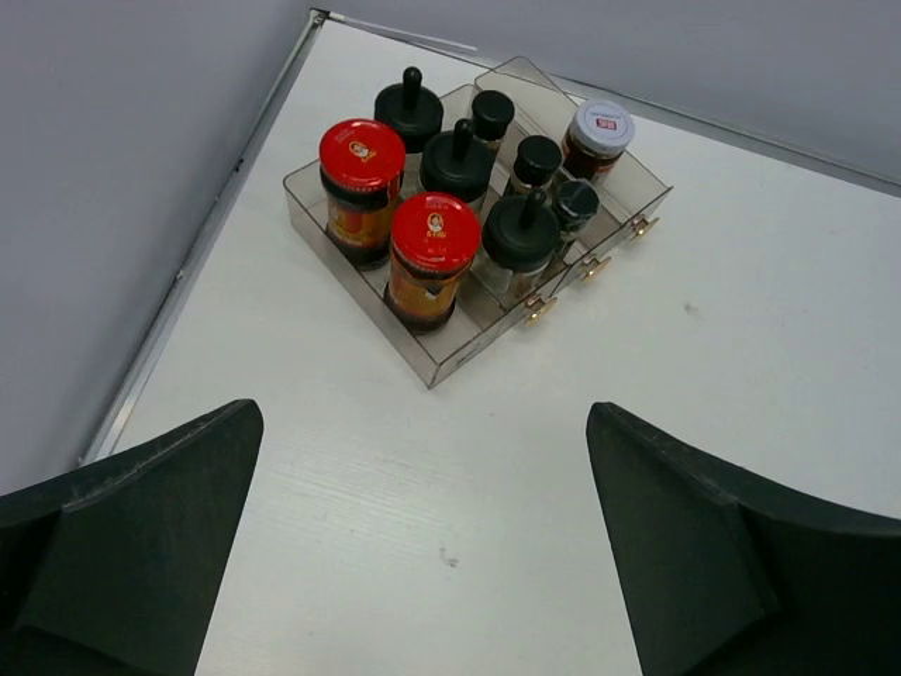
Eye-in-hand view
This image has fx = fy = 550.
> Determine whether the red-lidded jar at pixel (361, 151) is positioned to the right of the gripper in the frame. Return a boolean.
false
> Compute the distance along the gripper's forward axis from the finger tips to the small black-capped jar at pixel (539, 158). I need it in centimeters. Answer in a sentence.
To be level with the small black-capped jar at pixel (539, 158), the gripper must still advance 34.7 centimeters.
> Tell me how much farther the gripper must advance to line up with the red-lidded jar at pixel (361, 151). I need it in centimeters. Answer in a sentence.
The along-axis distance from the fingertips to the red-lidded jar at pixel (361, 151) works out to 29.2 centimeters.
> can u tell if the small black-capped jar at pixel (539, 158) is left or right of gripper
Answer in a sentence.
Relative to the end effector, the small black-capped jar at pixel (539, 158) falls on the right.
